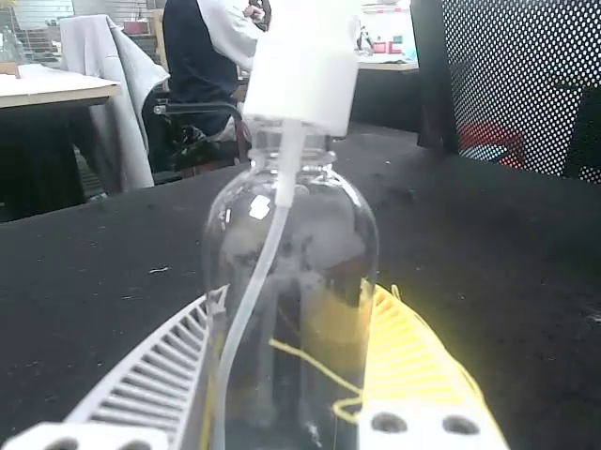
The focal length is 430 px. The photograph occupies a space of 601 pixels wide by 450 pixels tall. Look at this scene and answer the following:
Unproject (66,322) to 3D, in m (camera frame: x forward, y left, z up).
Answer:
(0.219, 0.114, -0.052)

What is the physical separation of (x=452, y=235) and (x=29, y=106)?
106.9cm

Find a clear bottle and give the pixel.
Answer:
(292, 282)

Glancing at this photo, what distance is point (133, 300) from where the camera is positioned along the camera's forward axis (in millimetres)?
237

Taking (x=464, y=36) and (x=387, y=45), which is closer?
(x=464, y=36)

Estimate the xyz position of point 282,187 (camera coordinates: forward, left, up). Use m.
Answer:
(0.086, 0.001, 0.007)

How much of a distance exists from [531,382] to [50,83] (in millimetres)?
1296

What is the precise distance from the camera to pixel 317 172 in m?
0.089

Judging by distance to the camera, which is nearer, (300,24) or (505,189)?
(300,24)

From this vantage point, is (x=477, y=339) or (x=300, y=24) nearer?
(x=300, y=24)

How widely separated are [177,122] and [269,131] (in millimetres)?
1479

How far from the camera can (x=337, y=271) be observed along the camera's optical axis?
88mm

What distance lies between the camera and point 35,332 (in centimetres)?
21.3

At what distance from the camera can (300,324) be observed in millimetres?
89

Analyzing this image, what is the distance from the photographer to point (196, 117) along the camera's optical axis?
4.853 feet

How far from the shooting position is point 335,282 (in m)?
0.089

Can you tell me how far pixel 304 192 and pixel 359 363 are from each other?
4.1 centimetres

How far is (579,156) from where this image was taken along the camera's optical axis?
372 millimetres
